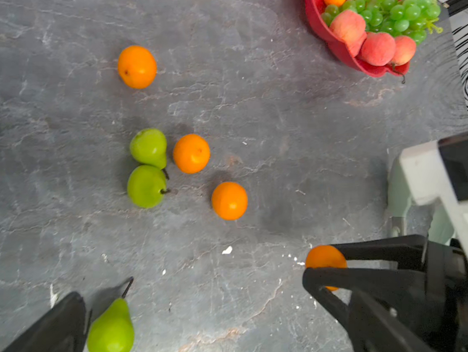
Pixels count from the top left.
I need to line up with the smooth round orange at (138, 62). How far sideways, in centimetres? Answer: 6.3 left
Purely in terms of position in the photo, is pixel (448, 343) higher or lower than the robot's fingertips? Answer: lower
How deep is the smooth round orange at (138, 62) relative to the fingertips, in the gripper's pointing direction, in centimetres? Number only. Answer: 17.6
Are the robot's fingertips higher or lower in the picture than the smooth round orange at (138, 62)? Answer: lower
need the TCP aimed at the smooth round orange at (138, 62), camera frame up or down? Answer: up
